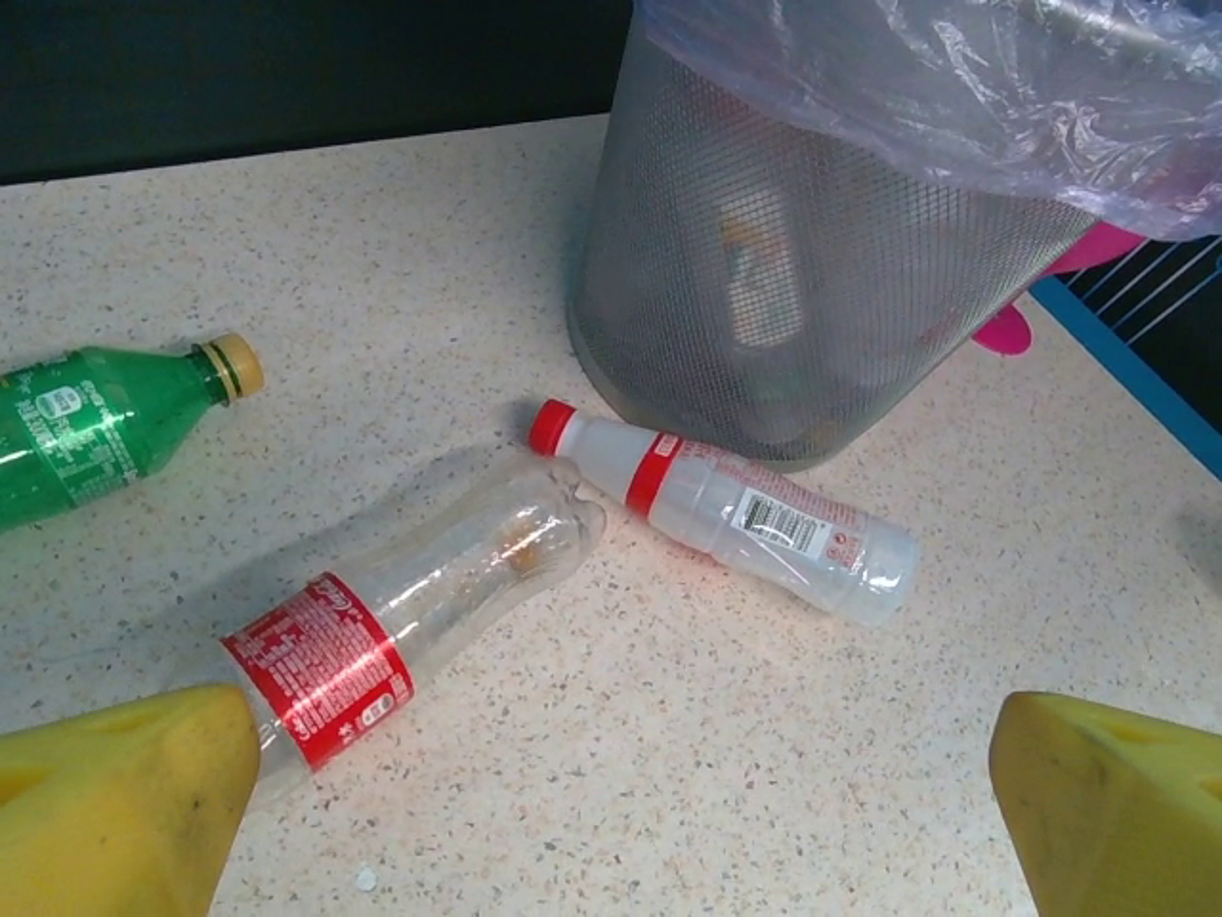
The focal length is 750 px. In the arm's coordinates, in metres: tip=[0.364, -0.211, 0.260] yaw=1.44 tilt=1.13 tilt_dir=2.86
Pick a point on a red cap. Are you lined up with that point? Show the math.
Red cap: pixel (554, 415)
Where the gripper would land, going straight down: (438, 907)
Offset right in the picture ≈ 0.026 m
Offset up in the picture ≈ 0.222 m
Picture right, in the arm's axes = (cos(yaw), sin(yaw)) = (cos(1.44), sin(1.44)) = (0.130, 0.991)
Picture up, in the arm's axes = (-sin(yaw), cos(yaw)) = (-0.991, 0.130)
Move = offset right × picture right + offset up × picture up = 0.026 × (0.130, 0.991) + 0.222 × (-0.991, 0.130) = (-0.217, 0.055) m
Goal = tip + move = (0.364, -0.211) + (-0.217, 0.055) = (0.147, -0.156) m
Length of the move = √((-0.217)² + 0.055²) = 0.224 m
Lined up (within 0.02 m)? 0.224 ≥ 0.02, so no
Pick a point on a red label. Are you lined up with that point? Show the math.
Red label: pixel (319, 658)
Where the gripper would land, going straight down: (438, 907)
Offset right in the picture ≈ -0.058 m
Offset up in the picture ≈ 0.070 m
Picture right, in the arm's axes = (cos(yaw), sin(yaw)) = (cos(1.44), sin(1.44)) = (0.130, 0.991)
Picture up, in the arm's axes = (-sin(yaw), cos(yaw)) = (-0.991, 0.130)
Move = offset right × picture right + offset up × picture up = -0.058 × (0.130, 0.991) + 0.070 × (-0.991, 0.130) = (-0.077, -0.048) m
Goal = tip + move = (0.364, -0.211) + (-0.077, -0.048) = (0.287, -0.259) m
Length of the move = √((-0.077)² + (-0.048)²) = 0.091 m
Lined up (within 0.02 m)? 0.091 ≥ 0.02, so no
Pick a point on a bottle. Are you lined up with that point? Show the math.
Bottle: pixel (728, 507)
Where the gripper would land, going straight down: (438, 907)
Offset right in the picture ≈ 0.112 m
Offset up in the picture ≈ 0.170 m
Picture right, in the arm's axes = (cos(yaw), sin(yaw)) = (cos(1.44), sin(1.44)) = (0.130, 0.991)
Picture up, in the arm's axes = (-sin(yaw), cos(yaw)) = (-0.991, 0.130)
Move = offset right × picture right + offset up × picture up = 0.112 × (0.130, 0.991) + 0.170 × (-0.991, 0.130) = (-0.154, 0.133) m
Goal = tip + move = (0.364, -0.211) + (-0.154, 0.133) = (0.210, -0.078) m
Length of the move = √((-0.154)² + 0.133²) = 0.203 m
Lined up (within 0.02 m)? 0.203 ≥ 0.02, so no
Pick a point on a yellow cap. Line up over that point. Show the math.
Yellow cap: pixel (235, 362)
Where the gripper would land, going straight down: (438, 907)
Offset right in the picture ≈ -0.127 m
Offset up in the picture ≈ 0.208 m
Picture right, in the arm's axes = (cos(yaw), sin(yaw)) = (cos(1.44), sin(1.44)) = (0.130, 0.991)
Picture up, in the arm's axes = (-sin(yaw), cos(yaw)) = (-0.991, 0.130)
Move = offset right × picture right + offset up × picture up = -0.127 × (0.130, 0.991) + 0.208 × (-0.991, 0.130) = (-0.223, -0.099) m
Goal = tip + move = (0.364, -0.211) + (-0.223, -0.099) = (0.141, -0.310) m
Length of the move = √((-0.223)² + (-0.099)²) = 0.244 m
Lined up before the move (within 0.02 m)? 0.244 ≥ 0.02, so no
